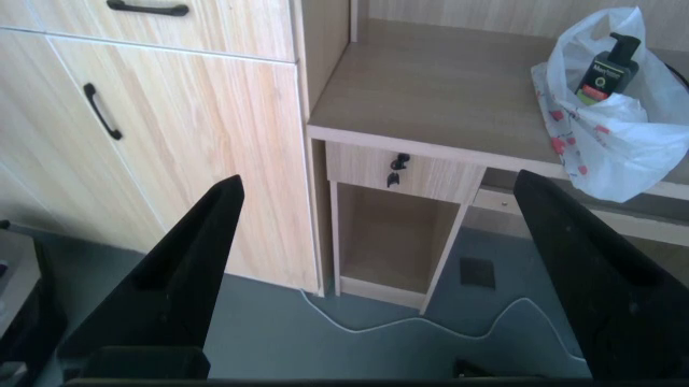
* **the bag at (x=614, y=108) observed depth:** 19 inches.
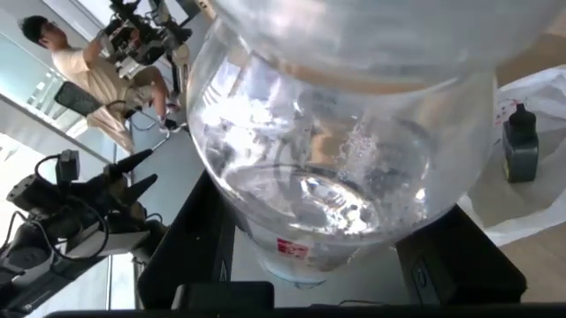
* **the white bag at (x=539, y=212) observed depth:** 17 inches.
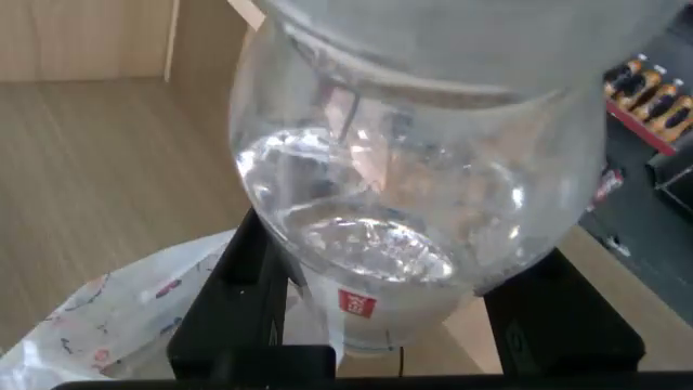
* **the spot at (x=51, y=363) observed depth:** 10 inches.
